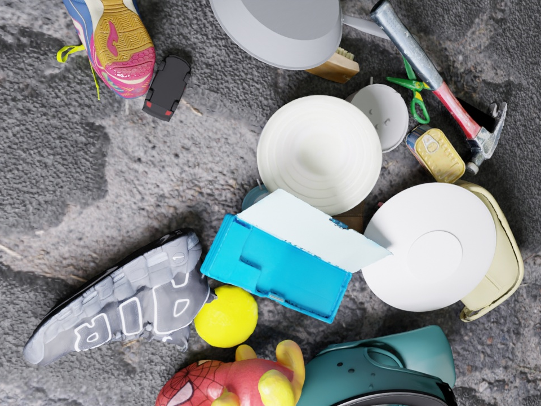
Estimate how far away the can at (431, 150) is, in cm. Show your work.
Endpoints: (416, 126), (456, 180)
Physical span ≈ 11.2 cm
Span in the image = √((456 − 416)² + (180 − 126)²) = 67 px
Focal length ≈ 520 px
Distance from the camera = focal length × physical span ÷ span in the image = 520 × 11.2 ÷ 67 = 86.9 cm
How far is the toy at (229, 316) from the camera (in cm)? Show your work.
Endpoints: (247, 291), (210, 345)
Physical span ≈ 9.6 cm
Span in the image = √((247 − 210)² + (345 − 291)²) = 65 px
Distance from the camera = focal length × physical span ÷ span in the image = 520 × 9.6 ÷ 65 = 76.8 cm
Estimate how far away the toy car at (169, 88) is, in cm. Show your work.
Endpoints: (180, 57), (155, 117)
Physical span ≈ 8.9 cm
Span in the image = √((180 − 155)² + (117 − 57)²) = 65 px
Distance from the camera = focal length × physical span ÷ span in the image = 520 × 8.9 ÷ 65 = 71.2 cm
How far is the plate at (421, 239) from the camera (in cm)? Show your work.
Endpoints: (364, 235), (496, 235)
Physical span ≈ 21.2 cm
Span in the image = 496 − 364 = 132 px
Distance from the camera = focal length × physical span ÷ span in the image = 520 × 21.2 ÷ 132 = 83.5 cm
